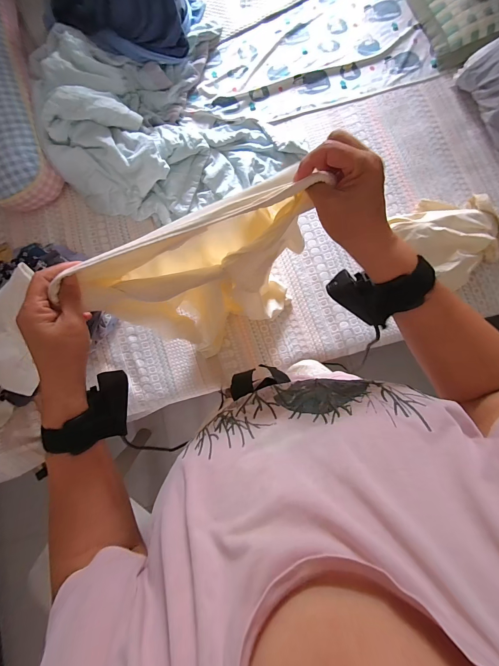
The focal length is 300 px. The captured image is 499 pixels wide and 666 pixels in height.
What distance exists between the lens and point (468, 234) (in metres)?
0.773

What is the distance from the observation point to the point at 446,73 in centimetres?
83.5

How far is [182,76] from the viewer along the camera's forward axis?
84.6cm

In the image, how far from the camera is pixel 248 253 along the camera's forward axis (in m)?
0.380

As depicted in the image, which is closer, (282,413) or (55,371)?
(55,371)

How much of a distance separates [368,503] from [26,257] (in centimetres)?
89.0

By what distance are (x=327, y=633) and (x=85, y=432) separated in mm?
253

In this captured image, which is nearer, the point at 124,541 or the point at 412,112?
the point at 124,541

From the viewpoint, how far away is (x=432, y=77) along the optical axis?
32.99 inches

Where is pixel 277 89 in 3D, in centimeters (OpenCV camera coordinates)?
(8.6, -77.0, 84.9)

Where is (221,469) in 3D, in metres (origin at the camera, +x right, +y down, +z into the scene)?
(-0.026, 0.112, 0.275)

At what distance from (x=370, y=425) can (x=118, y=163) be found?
82.7 cm

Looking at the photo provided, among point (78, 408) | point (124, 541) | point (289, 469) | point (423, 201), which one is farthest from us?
point (423, 201)

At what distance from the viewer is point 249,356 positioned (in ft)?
2.768

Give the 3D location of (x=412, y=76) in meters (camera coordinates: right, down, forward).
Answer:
(0.495, -0.789, 0.846)

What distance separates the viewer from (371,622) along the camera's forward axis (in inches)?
6.83

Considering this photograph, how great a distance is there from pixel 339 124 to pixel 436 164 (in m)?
0.305

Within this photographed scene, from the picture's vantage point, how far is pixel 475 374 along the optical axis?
0.321m

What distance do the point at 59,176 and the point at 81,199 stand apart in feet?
0.270

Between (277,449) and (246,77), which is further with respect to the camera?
(246,77)

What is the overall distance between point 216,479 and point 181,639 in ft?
0.303

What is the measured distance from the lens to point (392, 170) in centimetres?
86.5

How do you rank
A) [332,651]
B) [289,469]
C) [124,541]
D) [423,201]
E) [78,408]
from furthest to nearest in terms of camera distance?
1. [423,201]
2. [124,541]
3. [78,408]
4. [289,469]
5. [332,651]
